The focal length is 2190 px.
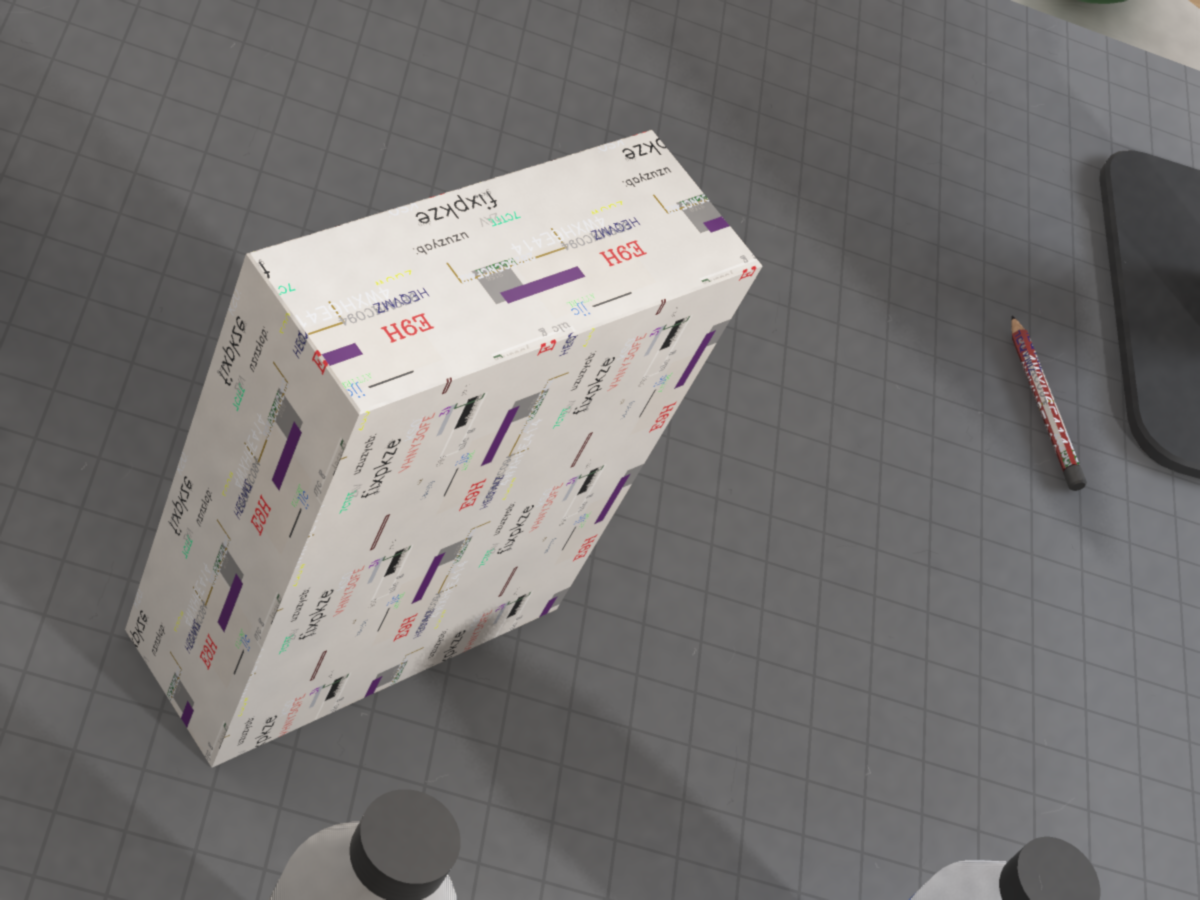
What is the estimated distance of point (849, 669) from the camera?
3.042ft

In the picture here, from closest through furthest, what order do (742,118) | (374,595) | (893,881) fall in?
(374,595) < (893,881) < (742,118)

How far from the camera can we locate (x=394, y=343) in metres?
0.655

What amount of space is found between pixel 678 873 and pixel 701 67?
1.515 feet

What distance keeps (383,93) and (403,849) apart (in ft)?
1.642

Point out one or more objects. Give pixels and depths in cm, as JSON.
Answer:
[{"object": "box", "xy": [424, 432], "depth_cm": 67.4}]

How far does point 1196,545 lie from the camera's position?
1043mm

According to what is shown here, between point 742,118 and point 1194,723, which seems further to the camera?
point 742,118

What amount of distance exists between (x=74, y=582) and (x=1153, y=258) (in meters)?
0.602

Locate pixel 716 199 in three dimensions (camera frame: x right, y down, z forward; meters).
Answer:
(0.057, -0.123, 1.073)

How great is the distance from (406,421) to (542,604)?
23.2 cm

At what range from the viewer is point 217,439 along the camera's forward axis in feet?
2.334

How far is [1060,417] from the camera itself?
1.051 m

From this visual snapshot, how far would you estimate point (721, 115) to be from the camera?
1111 millimetres

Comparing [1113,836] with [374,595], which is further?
[1113,836]

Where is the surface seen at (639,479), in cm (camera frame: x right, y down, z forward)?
(1.7, 1.3, 95.0)

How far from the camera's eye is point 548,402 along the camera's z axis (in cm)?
71.4

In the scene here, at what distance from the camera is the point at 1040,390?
1059 mm
